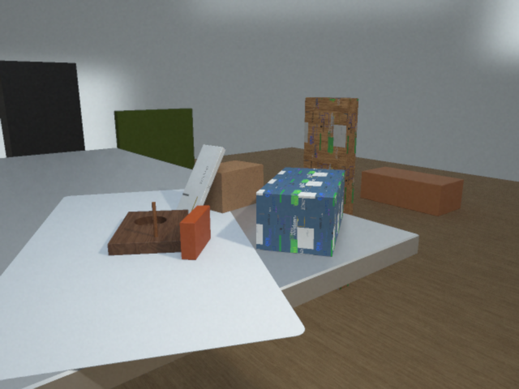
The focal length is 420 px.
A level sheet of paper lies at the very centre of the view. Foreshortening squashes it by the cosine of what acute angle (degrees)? 76°.
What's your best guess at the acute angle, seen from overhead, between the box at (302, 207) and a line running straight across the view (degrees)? 75°.
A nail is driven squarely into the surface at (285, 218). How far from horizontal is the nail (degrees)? 0°.
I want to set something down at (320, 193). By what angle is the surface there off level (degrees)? 2°.
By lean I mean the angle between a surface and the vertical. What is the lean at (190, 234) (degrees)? 0°.
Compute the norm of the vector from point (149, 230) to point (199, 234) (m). 0.084 m.
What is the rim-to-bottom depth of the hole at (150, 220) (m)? 0.011 m.
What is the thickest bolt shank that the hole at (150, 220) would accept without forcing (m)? 0.044 m.
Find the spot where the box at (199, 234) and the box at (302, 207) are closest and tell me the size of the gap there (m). 0.065 m.
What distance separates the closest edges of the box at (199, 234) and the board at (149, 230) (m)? 0.005 m.
